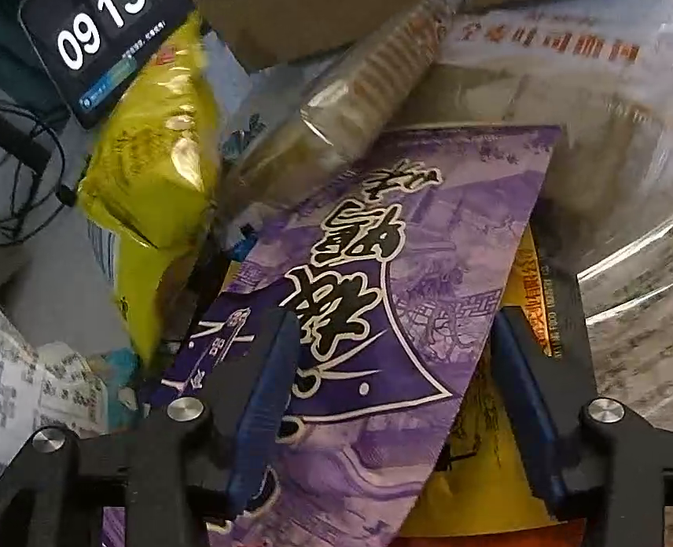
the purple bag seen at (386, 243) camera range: 14.0 centimetres
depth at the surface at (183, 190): 16.1 centimetres
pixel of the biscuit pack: (362, 101)
